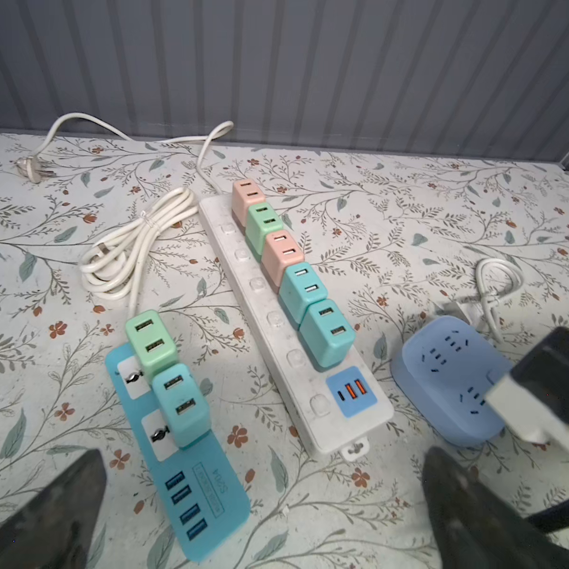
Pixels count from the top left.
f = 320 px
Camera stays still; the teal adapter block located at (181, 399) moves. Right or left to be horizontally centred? right
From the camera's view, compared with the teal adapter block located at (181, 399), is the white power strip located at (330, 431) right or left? right
